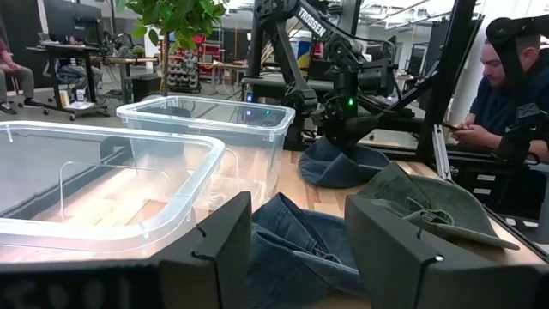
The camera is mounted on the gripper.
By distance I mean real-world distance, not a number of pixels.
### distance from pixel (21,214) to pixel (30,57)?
409 centimeters

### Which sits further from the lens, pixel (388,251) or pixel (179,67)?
pixel (179,67)

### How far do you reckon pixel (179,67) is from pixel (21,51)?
174 centimeters

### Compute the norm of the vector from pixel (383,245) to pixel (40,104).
391 centimeters

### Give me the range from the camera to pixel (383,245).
8 centimeters

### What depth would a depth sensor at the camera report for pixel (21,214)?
31 centimeters

